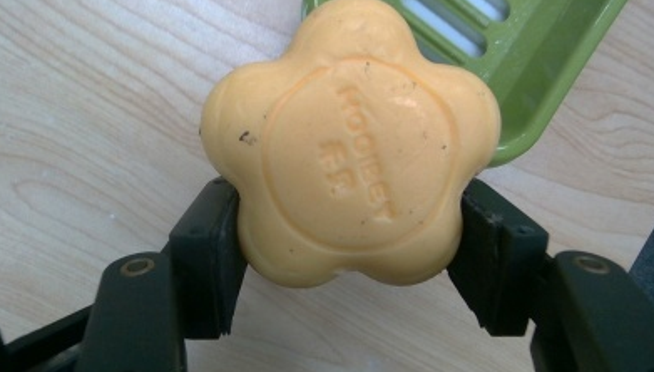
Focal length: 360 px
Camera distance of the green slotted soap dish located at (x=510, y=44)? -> about 0.155 m
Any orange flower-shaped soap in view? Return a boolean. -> true
